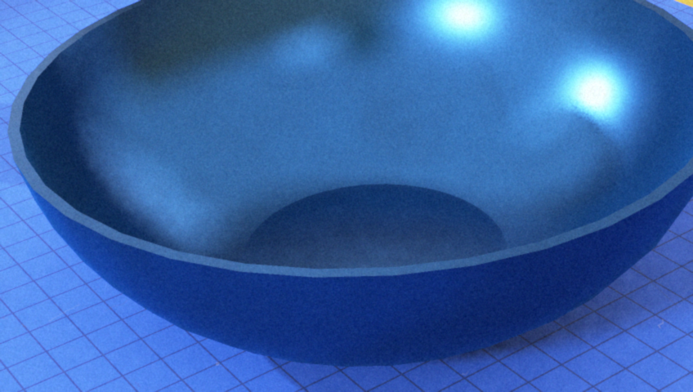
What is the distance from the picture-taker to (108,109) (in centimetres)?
38.3

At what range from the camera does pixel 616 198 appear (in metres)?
0.360

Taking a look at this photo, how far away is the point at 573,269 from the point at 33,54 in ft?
0.968

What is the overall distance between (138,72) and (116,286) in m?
0.108

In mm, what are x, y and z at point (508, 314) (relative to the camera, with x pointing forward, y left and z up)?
(284, -35, -26)

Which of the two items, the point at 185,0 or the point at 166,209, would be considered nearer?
the point at 166,209

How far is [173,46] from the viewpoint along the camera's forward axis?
0.405 metres

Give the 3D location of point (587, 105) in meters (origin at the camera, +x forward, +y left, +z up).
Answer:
(0.390, -0.071, 0.027)

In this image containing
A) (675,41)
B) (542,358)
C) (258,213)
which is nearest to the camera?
(542,358)

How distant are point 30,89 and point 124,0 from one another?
0.213 m

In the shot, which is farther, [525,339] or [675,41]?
[675,41]

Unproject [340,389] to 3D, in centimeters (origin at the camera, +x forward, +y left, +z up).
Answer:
(32.5, 0.2, -4.8)

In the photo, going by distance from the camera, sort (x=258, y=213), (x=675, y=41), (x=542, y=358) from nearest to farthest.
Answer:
(x=542, y=358)
(x=675, y=41)
(x=258, y=213)

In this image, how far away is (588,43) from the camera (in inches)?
15.50

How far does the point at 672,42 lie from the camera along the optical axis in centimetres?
36.3

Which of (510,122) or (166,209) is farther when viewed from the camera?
(510,122)

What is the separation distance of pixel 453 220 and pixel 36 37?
22.1cm

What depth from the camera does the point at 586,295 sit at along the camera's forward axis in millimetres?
297

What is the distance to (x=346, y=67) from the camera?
0.424 meters

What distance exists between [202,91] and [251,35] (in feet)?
0.083

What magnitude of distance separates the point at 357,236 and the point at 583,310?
0.069 m

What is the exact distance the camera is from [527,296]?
0.917 feet

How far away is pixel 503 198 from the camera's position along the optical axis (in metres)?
0.389
